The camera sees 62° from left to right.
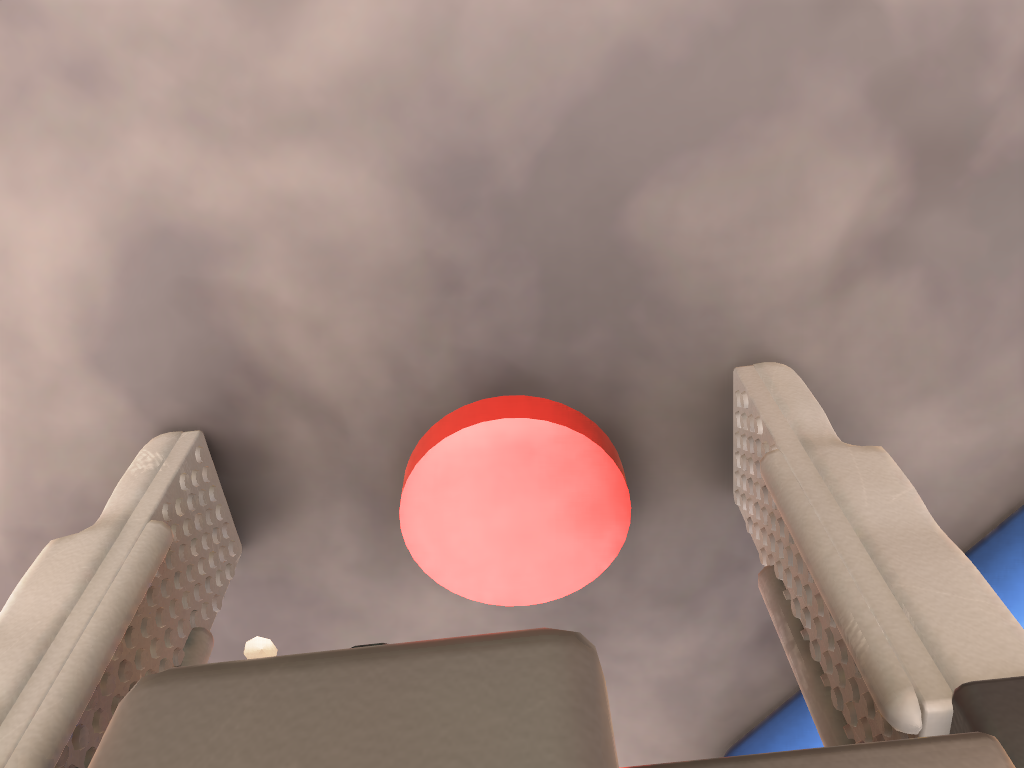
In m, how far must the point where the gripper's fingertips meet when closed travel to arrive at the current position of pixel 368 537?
0.027

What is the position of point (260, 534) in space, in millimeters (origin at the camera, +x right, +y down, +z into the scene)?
(-49, 29, 164)

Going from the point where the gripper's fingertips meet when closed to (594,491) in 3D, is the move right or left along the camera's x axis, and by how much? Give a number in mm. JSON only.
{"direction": "right", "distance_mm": 21}

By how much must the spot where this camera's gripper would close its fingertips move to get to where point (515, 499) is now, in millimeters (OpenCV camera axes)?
(7, 6, -8)

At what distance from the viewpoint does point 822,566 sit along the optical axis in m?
0.104

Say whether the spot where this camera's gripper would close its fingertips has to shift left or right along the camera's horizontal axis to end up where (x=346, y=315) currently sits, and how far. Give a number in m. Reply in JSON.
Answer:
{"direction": "left", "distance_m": 0.021}

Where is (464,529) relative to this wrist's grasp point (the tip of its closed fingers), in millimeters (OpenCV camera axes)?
(-2, 12, -5)

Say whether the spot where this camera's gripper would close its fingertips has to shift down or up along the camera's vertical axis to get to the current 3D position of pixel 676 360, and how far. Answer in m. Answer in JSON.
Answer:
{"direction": "up", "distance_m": 0.019}

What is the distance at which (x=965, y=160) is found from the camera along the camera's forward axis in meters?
0.133

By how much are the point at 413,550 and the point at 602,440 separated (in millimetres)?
40

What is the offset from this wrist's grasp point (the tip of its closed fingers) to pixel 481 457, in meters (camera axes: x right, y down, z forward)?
(0.002, -0.002, -0.012)

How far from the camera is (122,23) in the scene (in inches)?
4.78

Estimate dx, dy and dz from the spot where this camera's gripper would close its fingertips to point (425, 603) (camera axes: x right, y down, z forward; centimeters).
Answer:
(-1.1, 3.0, 1.6)

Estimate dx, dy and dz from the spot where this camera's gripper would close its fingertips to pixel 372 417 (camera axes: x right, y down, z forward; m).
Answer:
(-0.018, -0.009, -0.005)

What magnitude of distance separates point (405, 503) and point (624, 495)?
0.128ft

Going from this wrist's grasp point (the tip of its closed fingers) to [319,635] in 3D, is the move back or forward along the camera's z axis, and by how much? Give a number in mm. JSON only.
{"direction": "forward", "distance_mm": 19}

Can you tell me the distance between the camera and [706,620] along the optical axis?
0.581 feet

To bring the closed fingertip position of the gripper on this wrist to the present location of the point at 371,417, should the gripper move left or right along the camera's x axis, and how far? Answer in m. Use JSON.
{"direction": "left", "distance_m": 0.018}

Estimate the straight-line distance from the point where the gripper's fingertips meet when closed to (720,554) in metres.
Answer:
0.053

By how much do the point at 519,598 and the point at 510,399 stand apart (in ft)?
0.129
